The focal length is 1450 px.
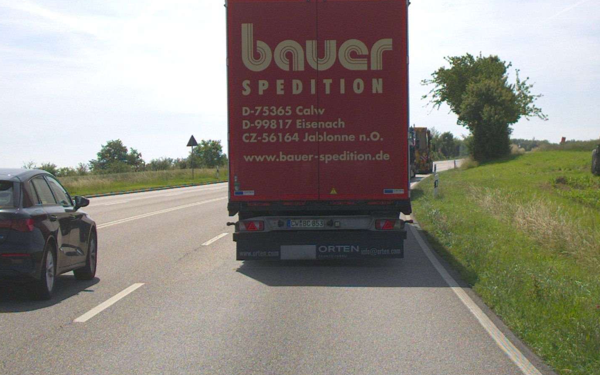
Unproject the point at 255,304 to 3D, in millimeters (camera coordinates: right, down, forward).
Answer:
(-463, 1218, 15184)

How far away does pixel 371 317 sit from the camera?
45.8 feet

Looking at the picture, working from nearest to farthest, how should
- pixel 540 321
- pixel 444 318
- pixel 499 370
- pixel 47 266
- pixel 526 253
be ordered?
pixel 499 370, pixel 540 321, pixel 444 318, pixel 47 266, pixel 526 253

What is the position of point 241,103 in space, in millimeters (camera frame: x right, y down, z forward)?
(-793, -1144, 19740)

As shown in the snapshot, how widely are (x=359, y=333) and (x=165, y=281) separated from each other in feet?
18.9

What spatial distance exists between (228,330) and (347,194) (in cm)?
721

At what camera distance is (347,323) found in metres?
13.5

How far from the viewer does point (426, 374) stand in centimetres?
1016

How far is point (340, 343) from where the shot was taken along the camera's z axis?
12.0 m

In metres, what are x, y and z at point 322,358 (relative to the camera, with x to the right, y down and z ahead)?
(0.17, 1.30, 11.08)

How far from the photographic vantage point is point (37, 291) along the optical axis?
14.4 m

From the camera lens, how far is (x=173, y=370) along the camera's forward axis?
34.6 ft

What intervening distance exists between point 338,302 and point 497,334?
3175 mm

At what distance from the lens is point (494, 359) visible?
1110 cm

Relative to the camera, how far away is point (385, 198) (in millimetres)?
19772

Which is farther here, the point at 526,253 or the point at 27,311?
the point at 526,253

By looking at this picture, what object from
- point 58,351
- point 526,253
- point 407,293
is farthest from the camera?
point 526,253

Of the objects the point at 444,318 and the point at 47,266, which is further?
the point at 47,266

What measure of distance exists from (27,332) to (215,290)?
13.9 feet

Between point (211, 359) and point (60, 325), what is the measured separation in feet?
8.78

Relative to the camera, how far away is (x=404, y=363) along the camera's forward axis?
35.5 feet

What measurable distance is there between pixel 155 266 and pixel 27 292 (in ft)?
19.1

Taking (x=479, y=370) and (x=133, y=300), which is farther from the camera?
(x=133, y=300)
